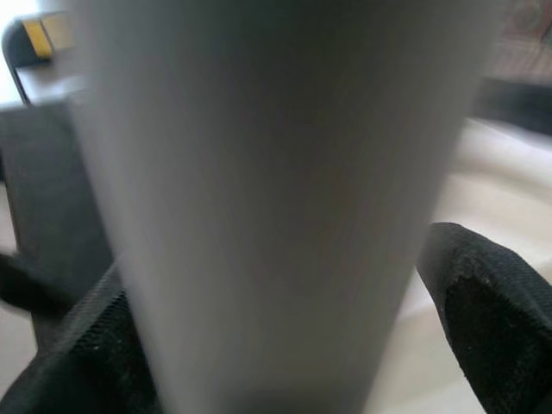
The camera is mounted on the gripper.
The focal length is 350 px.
<question>does the spot at pixel column 331, row 114 sit further than 8 centimetres away from the lens
(Y/N)</question>
<answer>N.</answer>
<question>Camera distance of the spot at pixel column 509, row 272, in centimetres? Round it. Digits only.</question>
<answer>7</answer>
<question>the depth at the spot at pixel column 511, row 366, in centimetres? Round it. Digits only.</question>
<answer>6</answer>
<question>How distant is the spot at pixel column 402, row 163 from the spot at pixel column 511, row 366, in centimetres? Round it. Digits only.</question>
<answer>4</answer>
